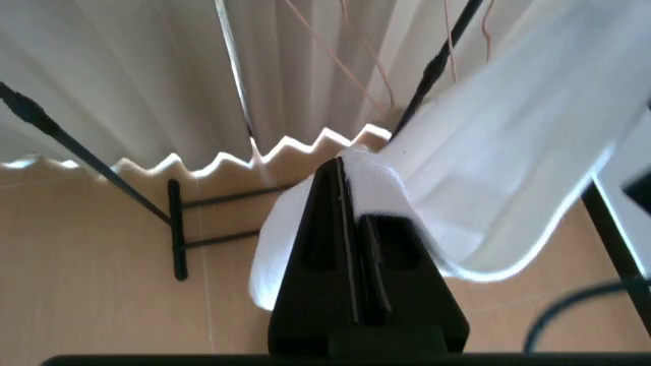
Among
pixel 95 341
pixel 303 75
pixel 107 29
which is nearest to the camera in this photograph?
pixel 107 29

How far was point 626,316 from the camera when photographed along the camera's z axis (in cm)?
132.1

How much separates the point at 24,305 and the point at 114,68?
969 mm

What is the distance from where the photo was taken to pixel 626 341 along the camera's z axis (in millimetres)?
1282

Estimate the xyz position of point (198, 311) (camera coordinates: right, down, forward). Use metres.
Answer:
(-0.459, 0.473, 1.219)

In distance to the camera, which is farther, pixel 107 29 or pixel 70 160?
pixel 70 160

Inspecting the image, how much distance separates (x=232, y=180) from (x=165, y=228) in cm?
32.3

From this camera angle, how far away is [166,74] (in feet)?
2.926

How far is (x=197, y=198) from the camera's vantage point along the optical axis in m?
1.367

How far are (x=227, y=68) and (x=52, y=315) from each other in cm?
108.9

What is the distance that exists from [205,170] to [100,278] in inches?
22.06

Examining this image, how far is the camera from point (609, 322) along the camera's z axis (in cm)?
130.7

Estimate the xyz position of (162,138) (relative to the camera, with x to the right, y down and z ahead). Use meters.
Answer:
(-0.598, -0.164, 1.232)

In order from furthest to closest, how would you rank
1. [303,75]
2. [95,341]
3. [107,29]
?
[95,341], [303,75], [107,29]

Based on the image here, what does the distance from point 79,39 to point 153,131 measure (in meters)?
0.429

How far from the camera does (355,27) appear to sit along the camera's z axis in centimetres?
92.7

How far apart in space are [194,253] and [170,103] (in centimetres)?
60.0

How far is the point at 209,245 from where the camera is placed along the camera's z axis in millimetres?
1311

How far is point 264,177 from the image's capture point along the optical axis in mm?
1428

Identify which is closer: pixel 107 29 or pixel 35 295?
pixel 107 29

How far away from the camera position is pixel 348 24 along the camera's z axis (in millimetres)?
919

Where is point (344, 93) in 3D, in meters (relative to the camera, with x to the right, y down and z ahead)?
(0.075, -0.329, 1.218)
